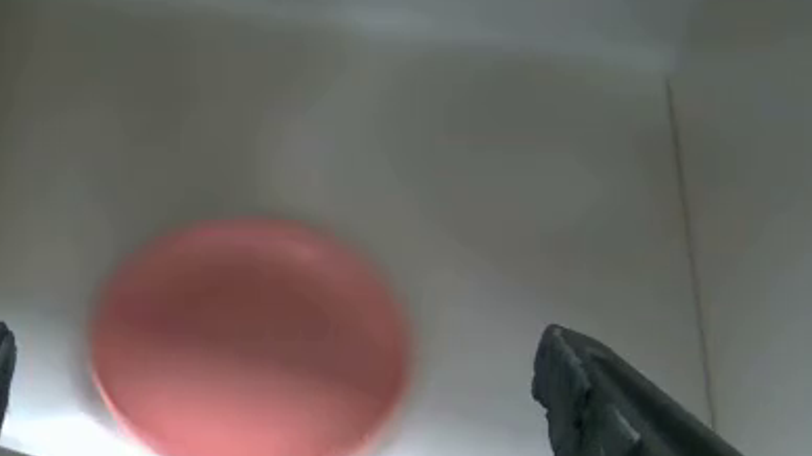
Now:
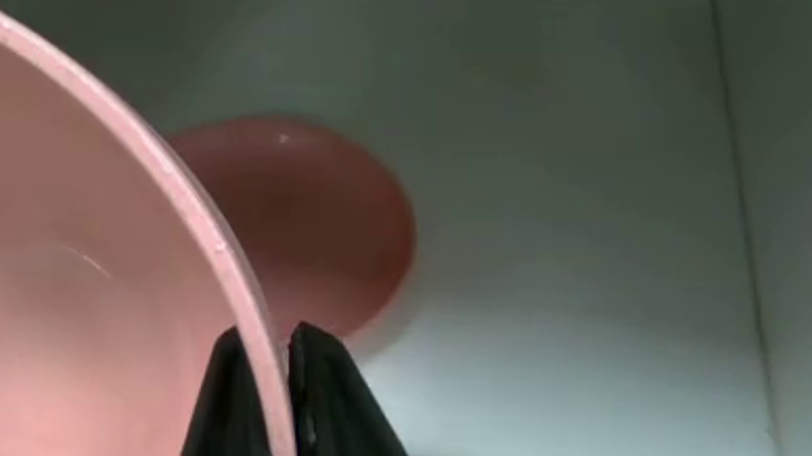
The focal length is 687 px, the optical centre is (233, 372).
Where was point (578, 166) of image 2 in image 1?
[557, 301]
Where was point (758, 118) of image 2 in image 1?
[714, 272]
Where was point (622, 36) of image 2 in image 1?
[599, 188]
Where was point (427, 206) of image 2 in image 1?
[421, 326]
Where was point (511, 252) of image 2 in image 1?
[495, 375]
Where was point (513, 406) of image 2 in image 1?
out of view
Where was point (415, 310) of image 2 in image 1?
[406, 422]
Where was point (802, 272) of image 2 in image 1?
[750, 416]
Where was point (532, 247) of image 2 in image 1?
[513, 373]
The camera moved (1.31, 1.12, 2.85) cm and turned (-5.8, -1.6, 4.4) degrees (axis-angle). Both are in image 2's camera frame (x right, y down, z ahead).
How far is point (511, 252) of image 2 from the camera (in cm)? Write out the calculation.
Match in image 1: (495, 375)
Lens distortion: small
Without the rotation = (495, 375) rotated by (5.8, 1.6, -4.4) degrees = (516, 284)
Disparity in y = 284 - 252 = 32 px
Pixels from centre = 284 - 372 = -88 px
Depth = (focal length * move down - pixels from centre * move ahead) / disparity = (687 * 1.12 - (-88) * 2.85) / 32 = (769.44 - (-250.8)) / 32 = 1020.24 / 32 = 31.9 cm
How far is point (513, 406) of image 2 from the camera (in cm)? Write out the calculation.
Match in image 1: out of view, so can't triangulate
Depth by eye: about 27.7 cm
